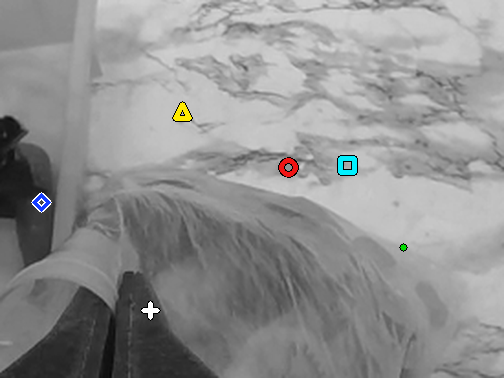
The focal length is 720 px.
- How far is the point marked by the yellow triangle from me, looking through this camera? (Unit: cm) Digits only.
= 52.5
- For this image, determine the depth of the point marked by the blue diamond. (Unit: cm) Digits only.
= 44.8
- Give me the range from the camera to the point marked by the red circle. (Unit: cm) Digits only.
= 49.1
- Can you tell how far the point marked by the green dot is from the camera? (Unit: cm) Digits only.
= 45.4
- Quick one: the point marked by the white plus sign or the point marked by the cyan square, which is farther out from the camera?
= point marked by the cyan square
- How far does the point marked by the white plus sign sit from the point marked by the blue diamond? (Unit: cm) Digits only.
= 34.8
